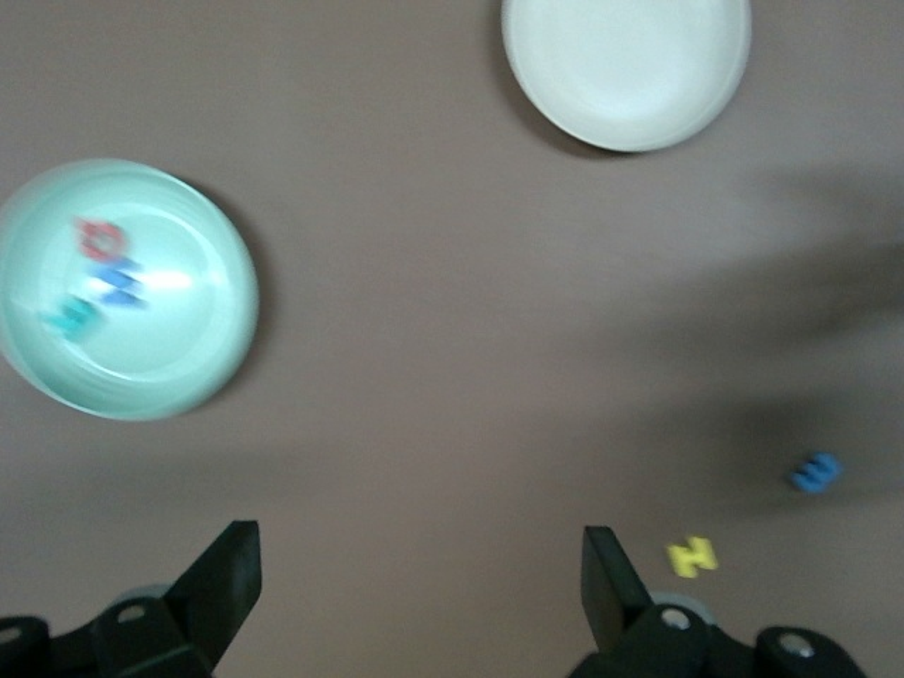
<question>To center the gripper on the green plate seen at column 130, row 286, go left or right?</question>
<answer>From the hand's current position, the green plate is to the left.</answer>
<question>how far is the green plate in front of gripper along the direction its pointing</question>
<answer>For the fingertips to be even with the green plate, the arm must advance 28.7 cm.</answer>
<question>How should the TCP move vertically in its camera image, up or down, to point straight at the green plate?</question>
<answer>From the wrist cam's viewpoint, getting the tool on the green plate means going up.</answer>
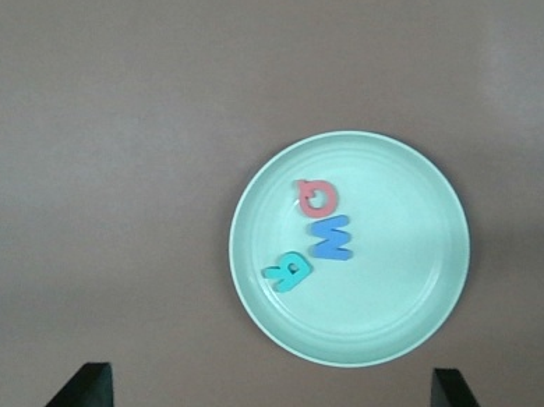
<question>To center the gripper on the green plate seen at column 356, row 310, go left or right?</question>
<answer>From the hand's current position, the green plate is to the right.</answer>
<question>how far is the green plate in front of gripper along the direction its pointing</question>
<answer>For the fingertips to be even with the green plate, the arm must advance 30.5 cm.</answer>
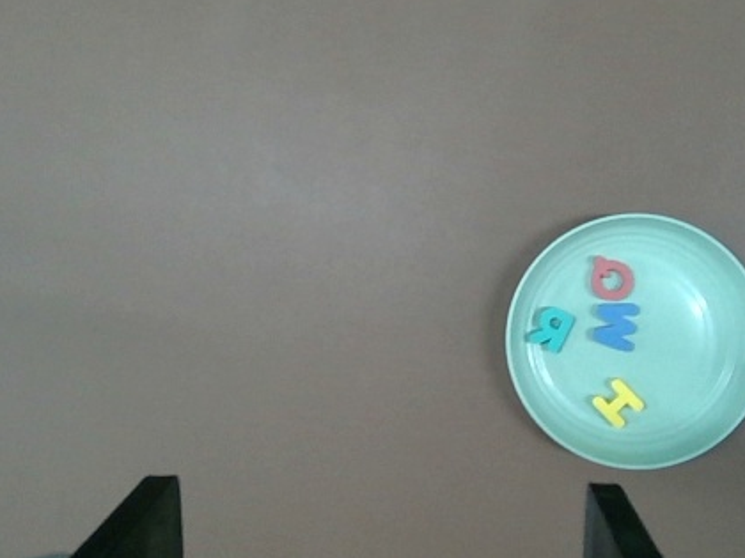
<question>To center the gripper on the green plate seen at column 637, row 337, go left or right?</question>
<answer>From the hand's current position, the green plate is to the right.</answer>
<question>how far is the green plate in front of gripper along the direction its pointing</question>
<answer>For the fingertips to be even with the green plate, the arm must advance 38.7 cm.</answer>
